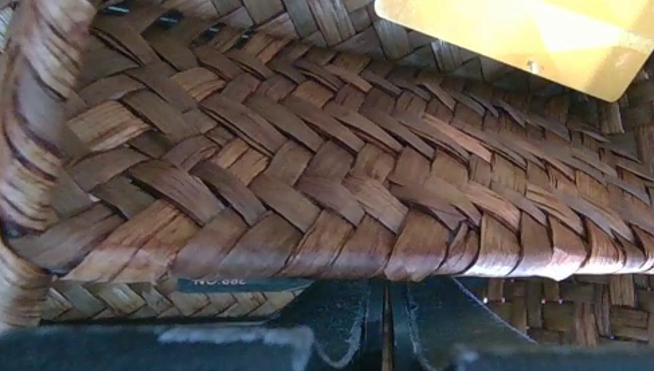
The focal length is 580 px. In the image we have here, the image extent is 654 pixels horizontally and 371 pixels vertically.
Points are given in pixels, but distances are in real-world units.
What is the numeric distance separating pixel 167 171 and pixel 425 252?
0.037m

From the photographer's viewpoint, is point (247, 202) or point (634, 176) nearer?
point (247, 202)

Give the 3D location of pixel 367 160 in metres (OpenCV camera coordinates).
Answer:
(0.007, -0.004, 0.100)

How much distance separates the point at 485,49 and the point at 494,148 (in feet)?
0.076

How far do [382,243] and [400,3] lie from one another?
57mm

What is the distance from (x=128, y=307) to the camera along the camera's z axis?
175 mm

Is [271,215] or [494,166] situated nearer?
[271,215]

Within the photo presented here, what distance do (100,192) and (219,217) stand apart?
0.014 metres

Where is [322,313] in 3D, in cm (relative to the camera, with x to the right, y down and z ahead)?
(0.0, 1.8, 8.4)

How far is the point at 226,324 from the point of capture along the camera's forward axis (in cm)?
18.7

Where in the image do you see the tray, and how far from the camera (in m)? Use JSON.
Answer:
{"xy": [216, 176], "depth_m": 0.081}

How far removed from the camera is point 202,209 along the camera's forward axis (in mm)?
74

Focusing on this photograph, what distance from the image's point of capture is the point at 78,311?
0.170m

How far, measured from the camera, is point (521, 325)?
0.628 feet

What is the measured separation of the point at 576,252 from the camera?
3.83 inches

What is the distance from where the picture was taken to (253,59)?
12.2cm

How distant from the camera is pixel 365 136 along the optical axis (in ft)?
0.358
